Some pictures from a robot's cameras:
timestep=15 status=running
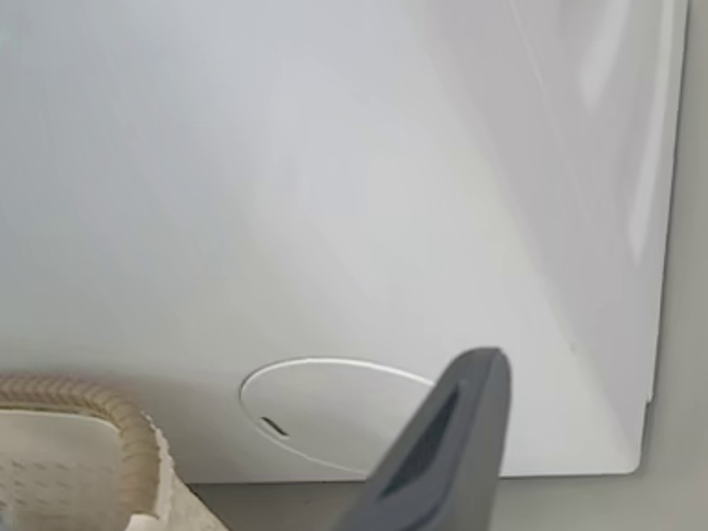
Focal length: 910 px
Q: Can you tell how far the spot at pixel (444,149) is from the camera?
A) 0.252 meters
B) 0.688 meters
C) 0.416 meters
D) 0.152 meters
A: A
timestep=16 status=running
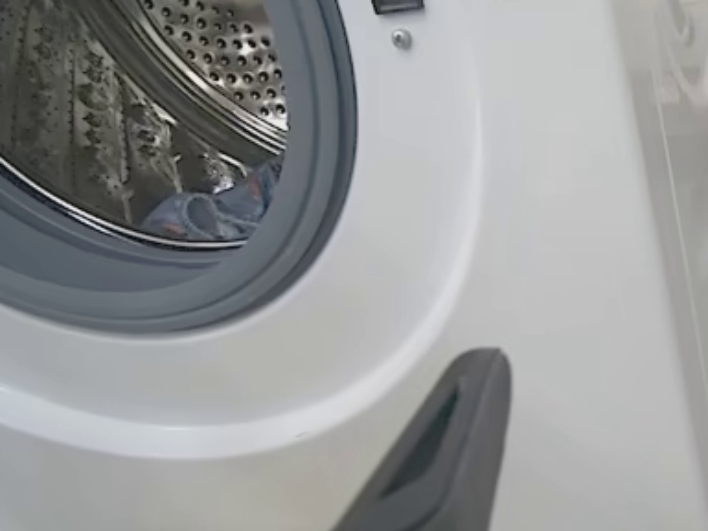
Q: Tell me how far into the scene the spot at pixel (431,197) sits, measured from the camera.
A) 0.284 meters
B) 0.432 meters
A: B
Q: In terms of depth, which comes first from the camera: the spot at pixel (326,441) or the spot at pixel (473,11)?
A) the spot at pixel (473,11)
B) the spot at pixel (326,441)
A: A
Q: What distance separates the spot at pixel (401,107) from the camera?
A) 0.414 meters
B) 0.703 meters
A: A
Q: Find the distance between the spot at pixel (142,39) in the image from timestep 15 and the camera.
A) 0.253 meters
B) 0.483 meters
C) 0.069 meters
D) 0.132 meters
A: A
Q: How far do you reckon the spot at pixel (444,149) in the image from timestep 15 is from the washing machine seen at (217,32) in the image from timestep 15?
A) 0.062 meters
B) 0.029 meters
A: A
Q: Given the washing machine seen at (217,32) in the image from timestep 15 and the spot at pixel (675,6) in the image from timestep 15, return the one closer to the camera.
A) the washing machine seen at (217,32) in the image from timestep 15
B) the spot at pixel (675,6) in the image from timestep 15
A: A
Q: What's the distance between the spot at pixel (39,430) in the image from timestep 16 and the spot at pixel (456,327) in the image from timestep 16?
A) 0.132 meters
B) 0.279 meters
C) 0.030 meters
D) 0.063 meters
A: B
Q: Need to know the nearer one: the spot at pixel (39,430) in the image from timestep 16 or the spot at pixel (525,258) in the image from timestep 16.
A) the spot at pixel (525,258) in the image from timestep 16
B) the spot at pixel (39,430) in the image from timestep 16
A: A
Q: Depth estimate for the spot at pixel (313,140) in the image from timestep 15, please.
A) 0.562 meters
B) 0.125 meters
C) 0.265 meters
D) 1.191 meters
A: C
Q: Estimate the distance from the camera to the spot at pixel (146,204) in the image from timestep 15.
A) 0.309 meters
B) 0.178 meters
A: A
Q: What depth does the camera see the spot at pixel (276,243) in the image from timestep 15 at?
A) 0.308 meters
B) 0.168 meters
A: A
